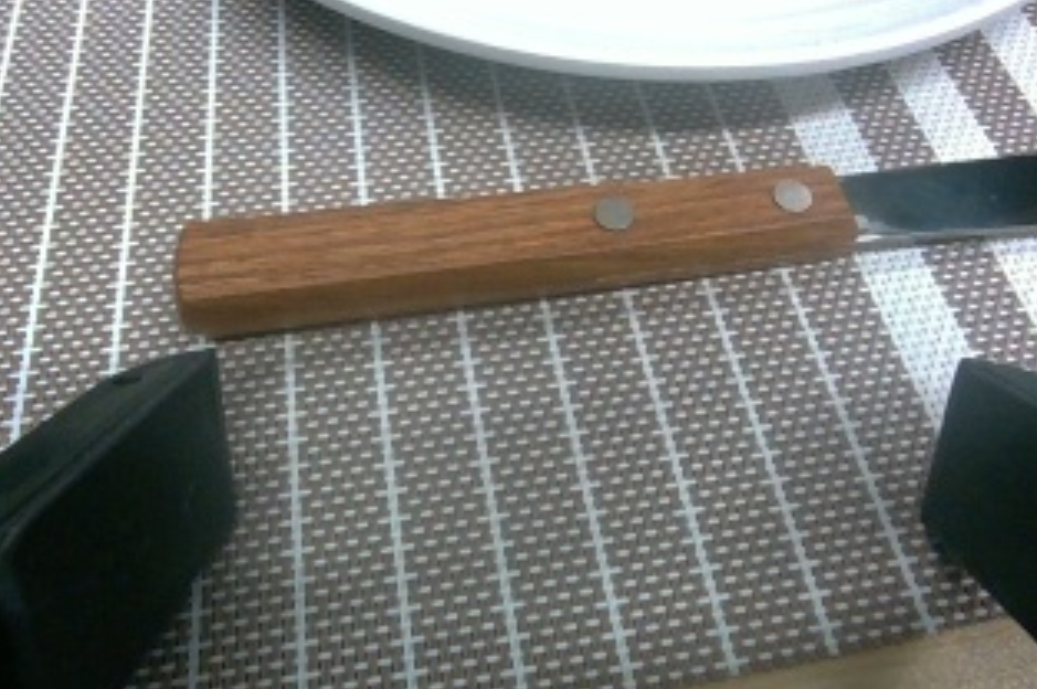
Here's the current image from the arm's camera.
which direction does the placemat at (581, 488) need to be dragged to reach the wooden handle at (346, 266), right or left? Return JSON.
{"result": "left"}
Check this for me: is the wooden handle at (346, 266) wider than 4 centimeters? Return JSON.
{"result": false}
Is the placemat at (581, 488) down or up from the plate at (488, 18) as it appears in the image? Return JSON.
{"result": "down"}
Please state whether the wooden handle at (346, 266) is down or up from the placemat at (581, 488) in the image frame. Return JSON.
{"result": "up"}
